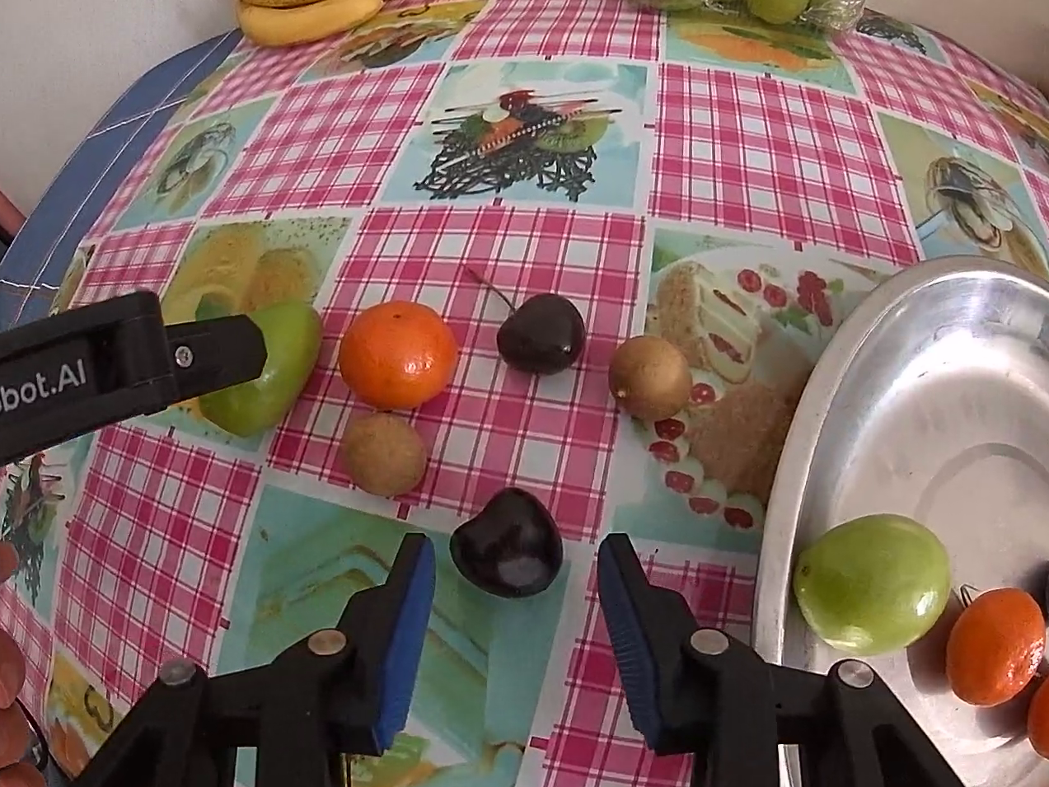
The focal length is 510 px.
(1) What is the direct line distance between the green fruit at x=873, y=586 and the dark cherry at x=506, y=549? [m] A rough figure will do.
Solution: 0.09 meters
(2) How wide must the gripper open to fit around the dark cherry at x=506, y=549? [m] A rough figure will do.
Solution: 0.03 meters
